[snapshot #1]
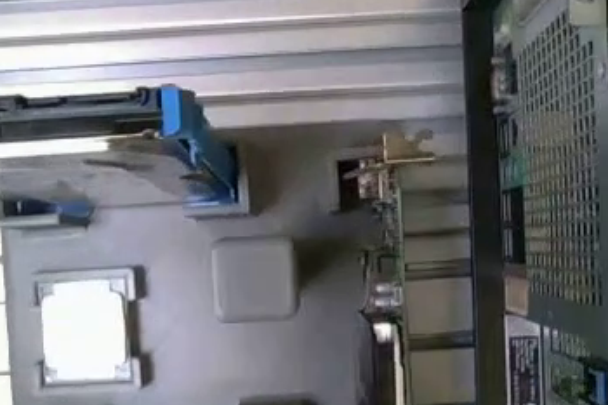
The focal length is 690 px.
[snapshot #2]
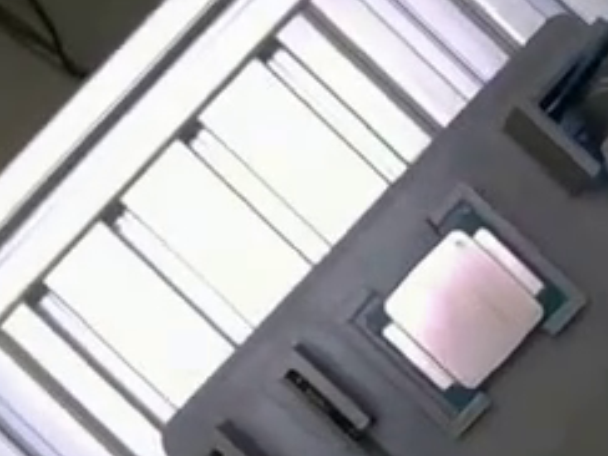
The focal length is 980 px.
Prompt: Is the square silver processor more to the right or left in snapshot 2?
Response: right

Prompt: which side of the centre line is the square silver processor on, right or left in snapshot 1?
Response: left

